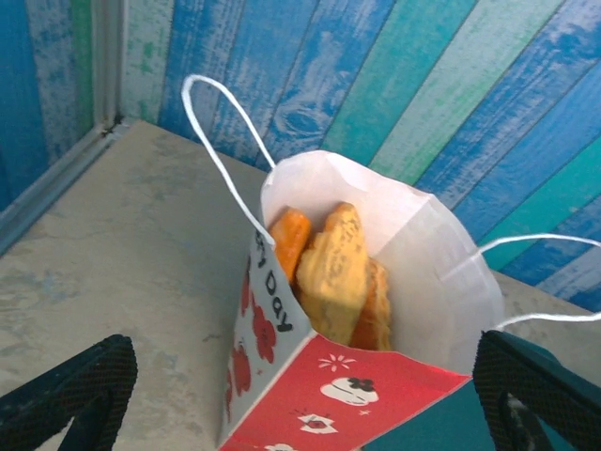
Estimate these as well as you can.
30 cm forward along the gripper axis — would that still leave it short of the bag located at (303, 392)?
no
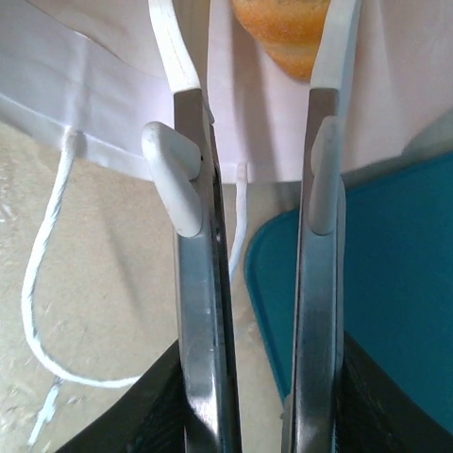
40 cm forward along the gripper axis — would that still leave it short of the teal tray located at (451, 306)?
no
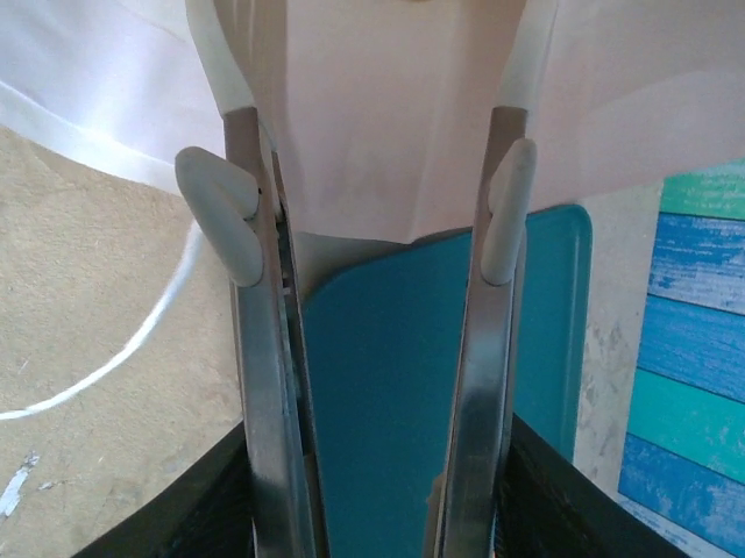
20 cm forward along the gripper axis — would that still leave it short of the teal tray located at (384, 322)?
no
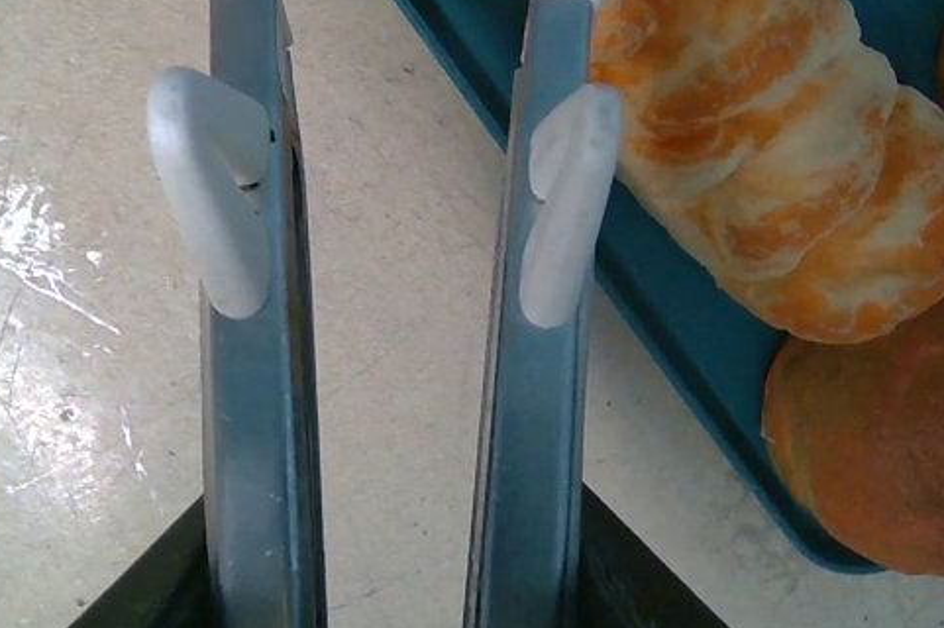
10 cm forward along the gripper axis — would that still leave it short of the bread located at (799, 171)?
no
